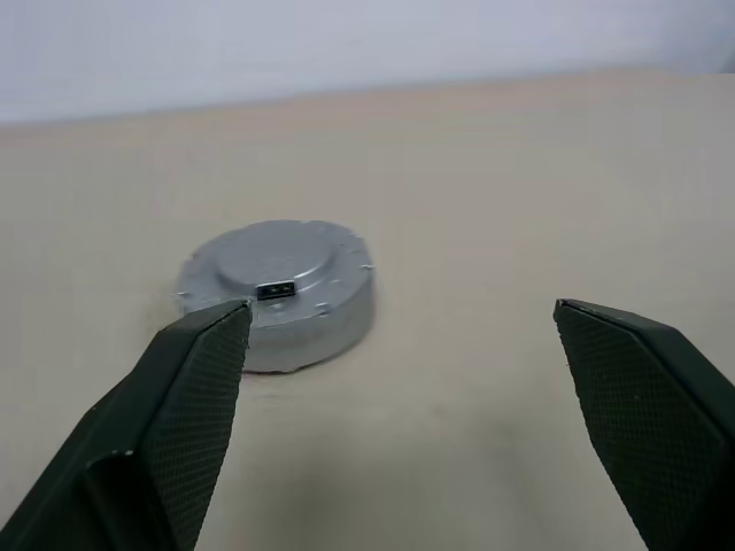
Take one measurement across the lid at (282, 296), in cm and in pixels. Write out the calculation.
True span ≈ 8.2 cm
Opposite edges: (177, 296), (374, 296)
Span in the image = 374 − 177 = 197 px
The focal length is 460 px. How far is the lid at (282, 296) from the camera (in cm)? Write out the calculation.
Distance from the camera = focal length × true span ÷ span in the image = 460 × 8.2 ÷ 197 = 19.1 cm
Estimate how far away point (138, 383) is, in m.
0.063
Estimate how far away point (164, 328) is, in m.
0.077
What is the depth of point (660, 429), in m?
0.066
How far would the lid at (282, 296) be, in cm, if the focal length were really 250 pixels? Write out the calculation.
Distance from the camera = focal length × true span ÷ span in the image = 250 × 8.2 ÷ 197 = 10.4 cm
